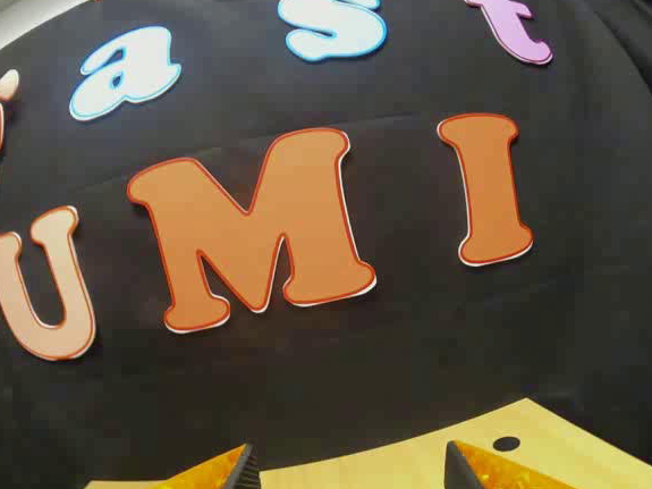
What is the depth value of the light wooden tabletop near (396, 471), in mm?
525 mm
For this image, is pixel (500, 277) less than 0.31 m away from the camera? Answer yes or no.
No
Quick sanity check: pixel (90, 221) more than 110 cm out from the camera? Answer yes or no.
No
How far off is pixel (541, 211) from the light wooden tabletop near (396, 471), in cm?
62.4 cm
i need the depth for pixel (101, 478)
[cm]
52.7 cm
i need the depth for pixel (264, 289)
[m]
0.534 m
